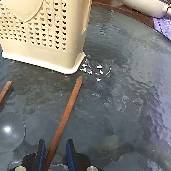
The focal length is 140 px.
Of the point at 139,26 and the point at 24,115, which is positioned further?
the point at 139,26

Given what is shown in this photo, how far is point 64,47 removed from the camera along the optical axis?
16.4 centimetres

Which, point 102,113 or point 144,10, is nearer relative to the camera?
point 102,113

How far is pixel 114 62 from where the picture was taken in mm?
232

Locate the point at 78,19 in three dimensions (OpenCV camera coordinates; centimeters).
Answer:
(-0.4, -7.2, 13.9)

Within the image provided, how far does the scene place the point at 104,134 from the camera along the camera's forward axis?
5.53 inches

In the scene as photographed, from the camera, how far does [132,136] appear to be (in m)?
0.145

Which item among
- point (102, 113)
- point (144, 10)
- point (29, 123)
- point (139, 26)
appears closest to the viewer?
point (29, 123)

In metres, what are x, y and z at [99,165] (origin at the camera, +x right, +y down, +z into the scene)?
(0.016, 0.075, 0.116)

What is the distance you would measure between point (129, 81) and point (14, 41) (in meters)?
0.181

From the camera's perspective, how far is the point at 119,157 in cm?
12.5

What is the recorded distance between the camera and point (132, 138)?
14.2cm

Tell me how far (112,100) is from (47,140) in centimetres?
9.4

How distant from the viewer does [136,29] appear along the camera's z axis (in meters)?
0.386

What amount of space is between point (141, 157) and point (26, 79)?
0.174 m

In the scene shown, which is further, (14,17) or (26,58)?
(26,58)

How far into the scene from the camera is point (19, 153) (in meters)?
0.108

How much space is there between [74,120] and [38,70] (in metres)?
0.094

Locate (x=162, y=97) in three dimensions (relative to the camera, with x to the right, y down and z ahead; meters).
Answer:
(0.126, 0.013, 0.200)

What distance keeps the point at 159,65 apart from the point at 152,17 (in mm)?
470

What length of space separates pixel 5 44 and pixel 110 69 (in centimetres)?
17.0

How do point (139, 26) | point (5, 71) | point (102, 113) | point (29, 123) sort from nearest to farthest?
point (29, 123) → point (102, 113) → point (5, 71) → point (139, 26)

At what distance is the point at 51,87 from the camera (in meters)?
0.172
